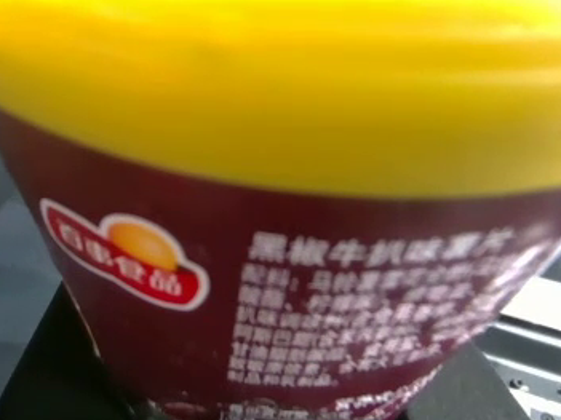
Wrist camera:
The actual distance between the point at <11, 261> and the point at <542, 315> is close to 0.482 m.
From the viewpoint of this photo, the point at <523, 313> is 0.535 m away.
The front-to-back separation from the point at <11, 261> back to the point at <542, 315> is 0.274 m.
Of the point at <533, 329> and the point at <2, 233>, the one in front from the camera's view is the point at <2, 233>.
